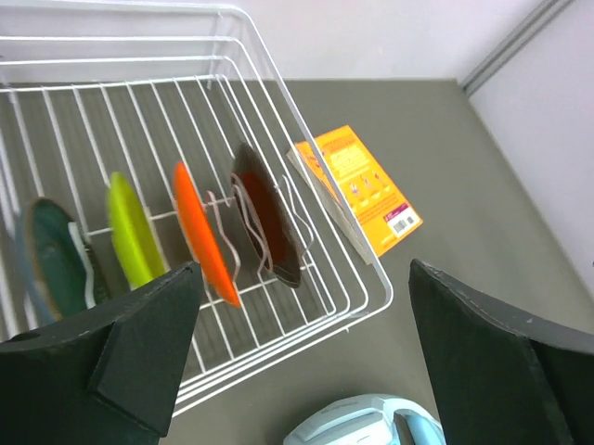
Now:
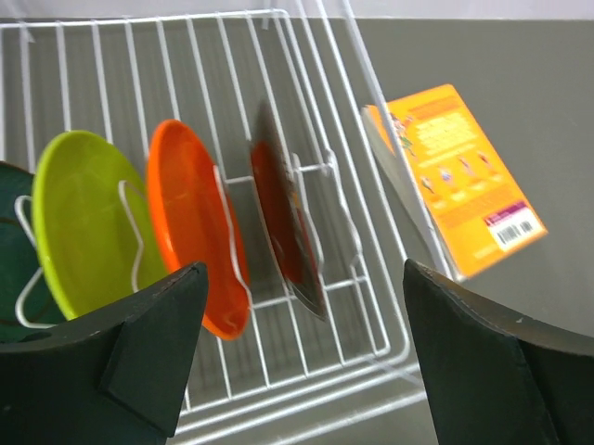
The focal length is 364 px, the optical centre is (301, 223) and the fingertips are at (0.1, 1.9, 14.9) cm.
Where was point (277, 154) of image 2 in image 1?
[264, 176]
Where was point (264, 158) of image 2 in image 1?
[252, 180]
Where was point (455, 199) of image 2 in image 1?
[362, 205]
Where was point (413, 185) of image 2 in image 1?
[342, 196]
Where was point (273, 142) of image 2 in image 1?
[259, 169]
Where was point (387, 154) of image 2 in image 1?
[316, 176]
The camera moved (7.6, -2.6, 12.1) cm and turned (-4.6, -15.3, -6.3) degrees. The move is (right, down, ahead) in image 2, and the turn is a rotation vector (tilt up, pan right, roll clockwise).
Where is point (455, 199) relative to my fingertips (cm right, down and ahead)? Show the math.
In image 1: (362, 205)
Lens distortion: small, but the shift is too small to rely on once the turn is undone
Depth by eye ~ 36.3 cm
Right of the camera = (x - centre x) * depth / focal length = (455 - 301) * 36.3 / 364 = 15.4 cm
Down from the camera = (y - centre y) * depth / focal length = (199 - 223) * 36.3 / 364 = -2.4 cm
From the fingertips = (right, down, depth) - fingertips = (15.4, -2.4, 36.3) - (0.1, 1.9, 14.9) = (15.3, -4.3, 21.4) cm
If I closed now, would that point be between the fingertips? no
